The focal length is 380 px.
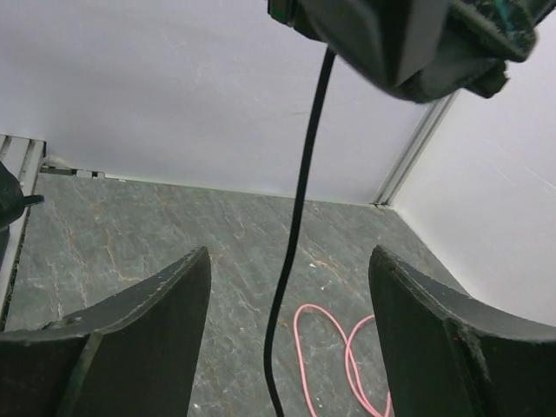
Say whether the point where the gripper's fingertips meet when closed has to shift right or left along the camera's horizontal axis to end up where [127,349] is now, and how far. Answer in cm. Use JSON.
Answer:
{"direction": "left", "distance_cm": 3.4}

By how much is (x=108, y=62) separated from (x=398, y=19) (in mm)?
608

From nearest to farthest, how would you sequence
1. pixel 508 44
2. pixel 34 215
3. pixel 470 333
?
pixel 470 333 < pixel 508 44 < pixel 34 215

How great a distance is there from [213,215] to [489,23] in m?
0.531

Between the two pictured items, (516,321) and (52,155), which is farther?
(52,155)

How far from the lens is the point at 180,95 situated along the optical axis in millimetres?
630

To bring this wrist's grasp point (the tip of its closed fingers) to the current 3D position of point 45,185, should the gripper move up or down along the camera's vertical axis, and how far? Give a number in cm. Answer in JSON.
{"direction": "up", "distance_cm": 4.9}

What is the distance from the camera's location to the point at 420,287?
0.317 feet

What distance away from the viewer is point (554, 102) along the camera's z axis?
0.615m

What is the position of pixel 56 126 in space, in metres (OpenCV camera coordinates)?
(-0.347, -0.129, 0.602)

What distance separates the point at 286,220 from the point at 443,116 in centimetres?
43.4

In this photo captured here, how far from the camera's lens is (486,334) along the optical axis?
6.2cm

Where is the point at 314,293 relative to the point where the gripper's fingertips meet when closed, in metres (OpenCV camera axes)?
(0.049, 0.105, 0.392)

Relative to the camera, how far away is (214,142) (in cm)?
70.3

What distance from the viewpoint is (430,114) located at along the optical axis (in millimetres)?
810

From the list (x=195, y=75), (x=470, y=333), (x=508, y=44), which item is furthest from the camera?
(x=195, y=75)

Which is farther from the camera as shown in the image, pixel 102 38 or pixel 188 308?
pixel 102 38

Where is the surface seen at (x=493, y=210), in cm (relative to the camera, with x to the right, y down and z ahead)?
(41.0, 0.4, 69.2)

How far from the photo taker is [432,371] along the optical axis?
0.081 metres

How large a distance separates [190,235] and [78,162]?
0.855 ft

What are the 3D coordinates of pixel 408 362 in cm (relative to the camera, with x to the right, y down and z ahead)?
(3.4, 4.0, 9.6)

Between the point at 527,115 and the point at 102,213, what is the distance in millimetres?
723

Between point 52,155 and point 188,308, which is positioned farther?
point 52,155

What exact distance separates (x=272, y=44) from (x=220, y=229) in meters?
0.318

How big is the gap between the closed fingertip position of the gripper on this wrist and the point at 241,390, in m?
0.289

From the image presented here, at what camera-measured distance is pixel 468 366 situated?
6.4 cm

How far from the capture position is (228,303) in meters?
0.469
